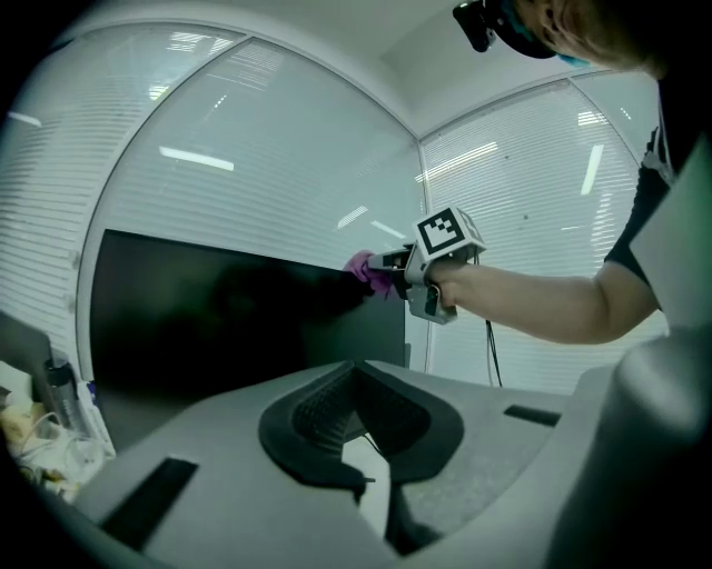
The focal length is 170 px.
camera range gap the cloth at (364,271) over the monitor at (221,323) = 148 millimetres
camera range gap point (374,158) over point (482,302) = 492 millimetres
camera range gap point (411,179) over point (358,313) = 534 millimetres
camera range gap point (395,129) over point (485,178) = 167 millimetres
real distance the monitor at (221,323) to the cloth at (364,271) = 259 millimetres
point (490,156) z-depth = 643 millimetres
